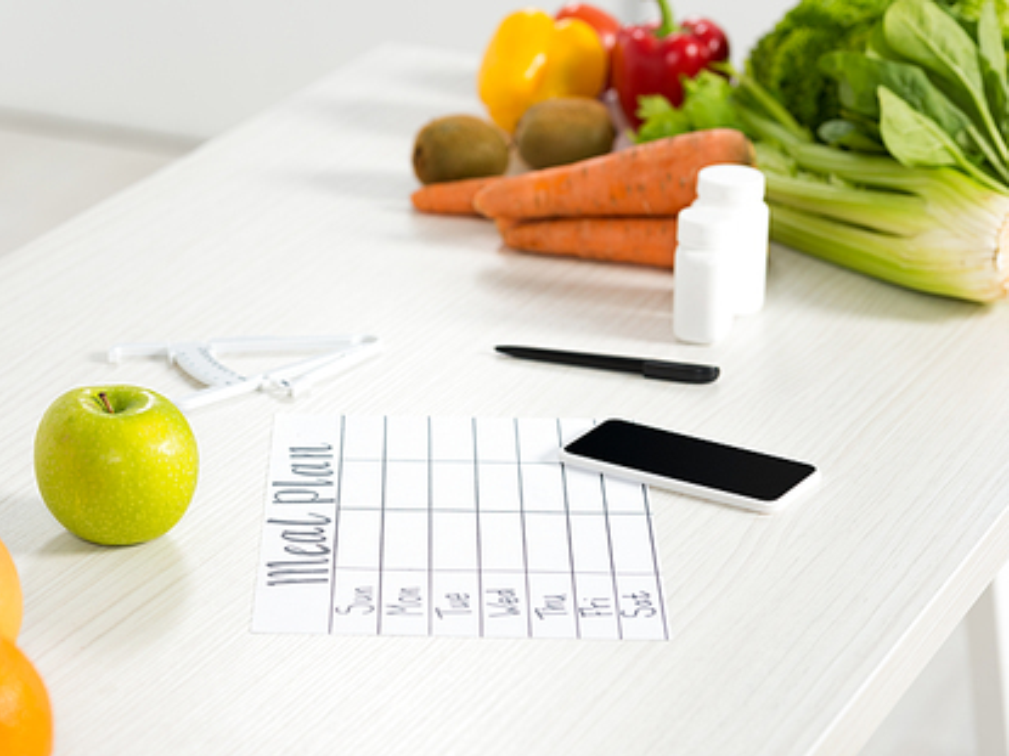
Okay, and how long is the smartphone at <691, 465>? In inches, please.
5.1
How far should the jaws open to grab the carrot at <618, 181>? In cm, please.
4.0
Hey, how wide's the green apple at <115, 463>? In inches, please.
3.1
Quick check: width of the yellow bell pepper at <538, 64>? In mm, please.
71
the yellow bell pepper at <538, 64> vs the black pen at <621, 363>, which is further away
yellow bell pepper
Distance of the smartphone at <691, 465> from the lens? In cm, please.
106.3
